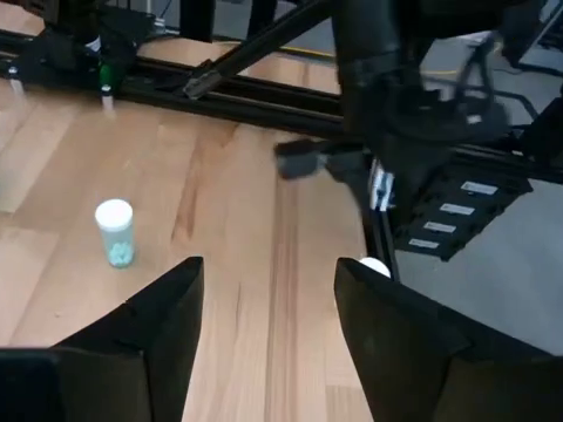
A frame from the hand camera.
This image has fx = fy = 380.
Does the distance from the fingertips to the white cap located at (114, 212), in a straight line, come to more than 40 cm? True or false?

false

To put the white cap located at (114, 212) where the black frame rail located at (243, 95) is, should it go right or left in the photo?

right

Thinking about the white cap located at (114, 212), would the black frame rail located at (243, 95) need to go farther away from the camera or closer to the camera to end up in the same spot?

closer

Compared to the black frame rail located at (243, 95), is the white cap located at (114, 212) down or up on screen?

down

